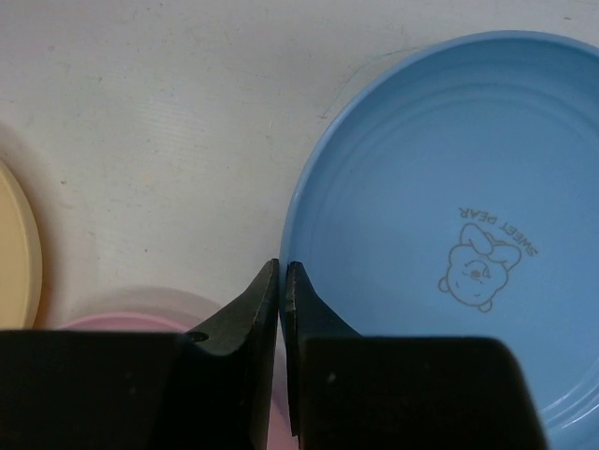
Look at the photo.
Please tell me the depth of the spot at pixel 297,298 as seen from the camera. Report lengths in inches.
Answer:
4.0 inches
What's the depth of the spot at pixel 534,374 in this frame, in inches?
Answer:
6.7 inches
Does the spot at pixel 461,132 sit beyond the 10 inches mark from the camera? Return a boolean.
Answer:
False
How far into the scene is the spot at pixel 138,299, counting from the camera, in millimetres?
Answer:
224 millimetres
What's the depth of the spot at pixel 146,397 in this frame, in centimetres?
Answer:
3.2 centimetres
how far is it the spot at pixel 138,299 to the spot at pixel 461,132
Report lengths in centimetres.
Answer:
20.0 centimetres
